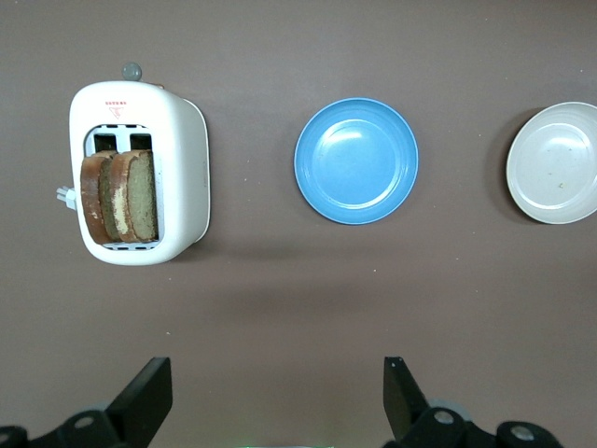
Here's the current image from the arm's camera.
Could you estimate how far the white toaster is from the gripper's fingertips in each direction? Please give signed x, y, z in centimeters, where the axes are x right, y down, z forward.
[-19.8, -19.2, 25.1]

How far and in which direction is the bread slice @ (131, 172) from the gripper's fingertips? Give it as x, y, z in centimeters using camera axes x right, y down, z forward.
[-17.2, -12.2, 22.3]

